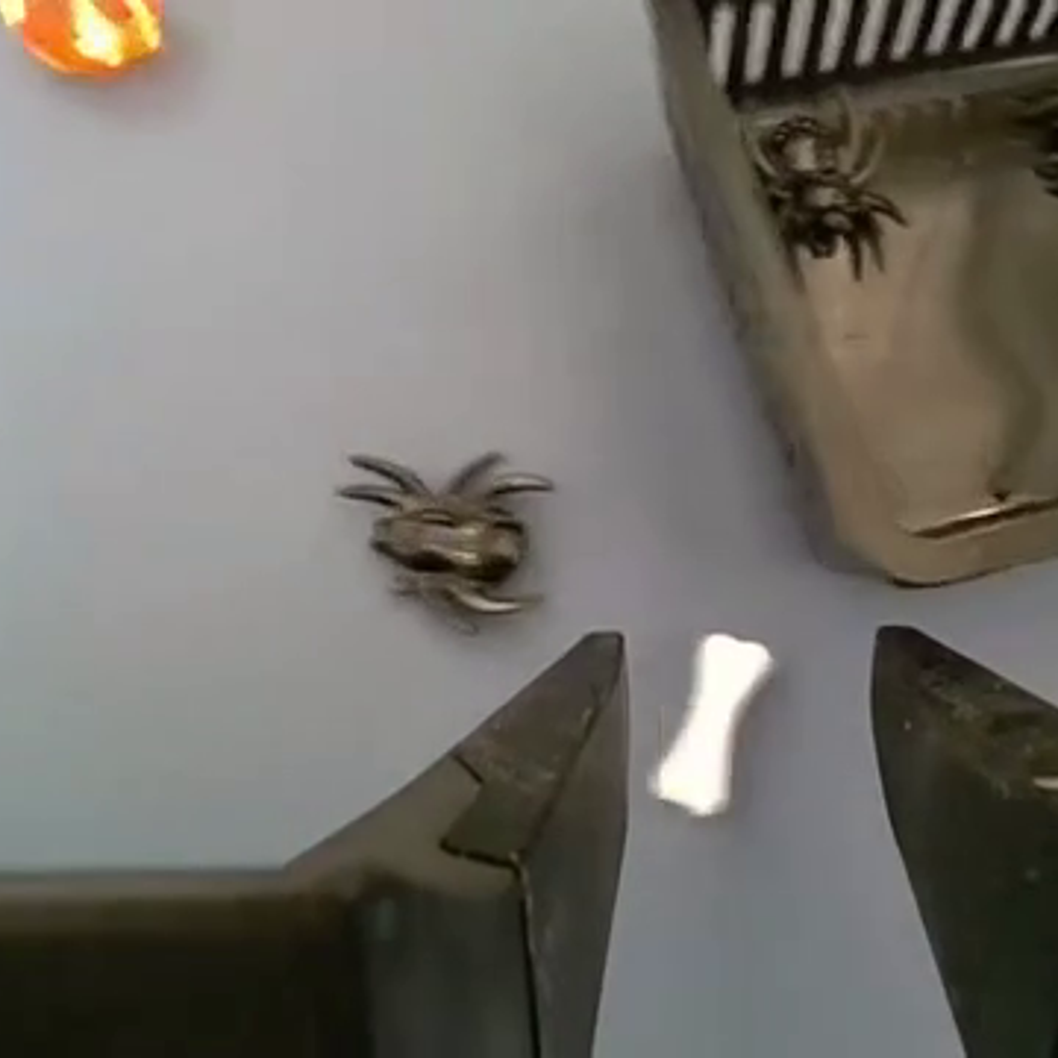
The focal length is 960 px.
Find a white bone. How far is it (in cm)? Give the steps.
Position in the image: (712, 721)
Endpoints: (684, 809), (739, 639)
Apparent span = √((739 - 684)² + (809 - 639)²) = 179 px
Actual span ≈ 2.5 cm
Distance = focal length · actual span / apparent span = 960 · 2.5 / 179 = 13.4 cm
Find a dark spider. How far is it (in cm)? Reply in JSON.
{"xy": [448, 524], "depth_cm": 14.3}
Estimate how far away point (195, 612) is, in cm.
13.8
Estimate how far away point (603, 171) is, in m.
0.169
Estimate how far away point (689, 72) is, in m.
0.109
